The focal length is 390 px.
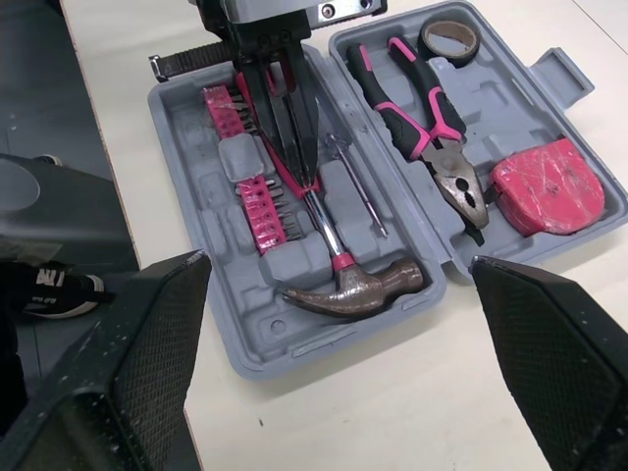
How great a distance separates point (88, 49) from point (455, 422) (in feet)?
1.19

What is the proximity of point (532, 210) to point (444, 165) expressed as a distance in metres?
0.06

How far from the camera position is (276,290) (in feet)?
0.70

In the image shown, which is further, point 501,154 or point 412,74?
point 412,74

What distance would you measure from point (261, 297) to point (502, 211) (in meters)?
0.16

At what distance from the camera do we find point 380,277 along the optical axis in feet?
0.69

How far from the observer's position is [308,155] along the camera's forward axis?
215 mm

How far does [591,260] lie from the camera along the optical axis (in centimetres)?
23.1

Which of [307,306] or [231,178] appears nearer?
[307,306]

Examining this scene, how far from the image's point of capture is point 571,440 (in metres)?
0.07

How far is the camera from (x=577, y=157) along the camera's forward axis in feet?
0.78

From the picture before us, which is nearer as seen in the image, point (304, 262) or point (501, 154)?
point (304, 262)

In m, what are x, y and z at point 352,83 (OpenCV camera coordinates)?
(0.025, -0.104, 0.258)

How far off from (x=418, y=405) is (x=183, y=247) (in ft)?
0.53

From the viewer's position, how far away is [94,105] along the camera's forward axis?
279mm

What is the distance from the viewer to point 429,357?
209 mm

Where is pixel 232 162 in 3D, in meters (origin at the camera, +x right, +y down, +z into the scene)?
(-0.051, -0.046, 0.234)

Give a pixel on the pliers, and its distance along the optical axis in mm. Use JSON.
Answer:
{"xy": [432, 137], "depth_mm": 248}
